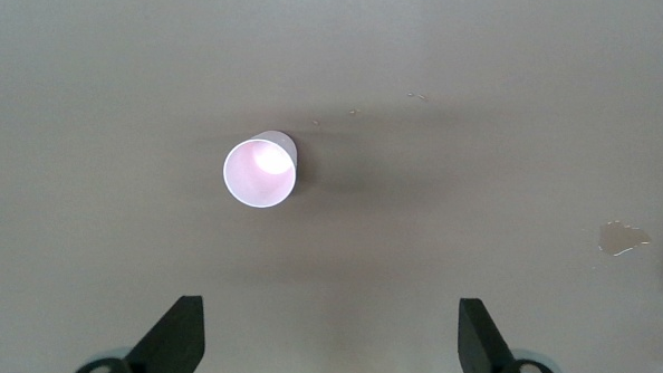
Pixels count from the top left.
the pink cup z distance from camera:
21.0 inches
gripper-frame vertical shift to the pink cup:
up 0.2 inches
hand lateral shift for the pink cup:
left 4.4 inches
